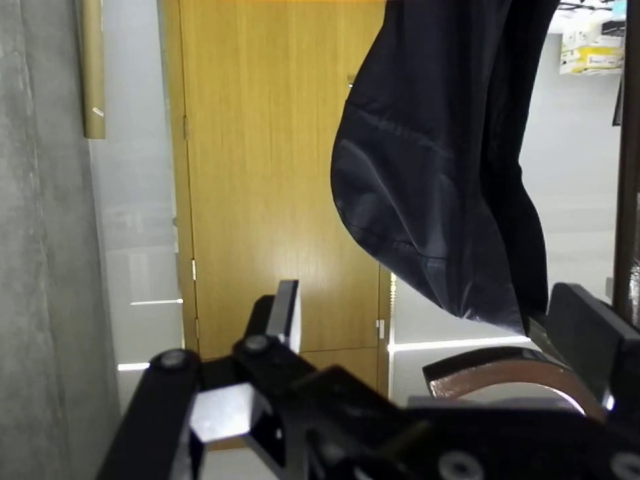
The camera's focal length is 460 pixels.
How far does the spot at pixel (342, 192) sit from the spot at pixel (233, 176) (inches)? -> 69.3 in
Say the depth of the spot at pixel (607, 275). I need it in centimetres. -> 257.9 cm
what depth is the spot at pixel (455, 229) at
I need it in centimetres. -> 37.8 cm
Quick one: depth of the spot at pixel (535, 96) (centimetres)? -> 231.4 cm
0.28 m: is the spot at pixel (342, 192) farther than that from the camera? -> yep
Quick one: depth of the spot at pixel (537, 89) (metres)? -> 2.305 m
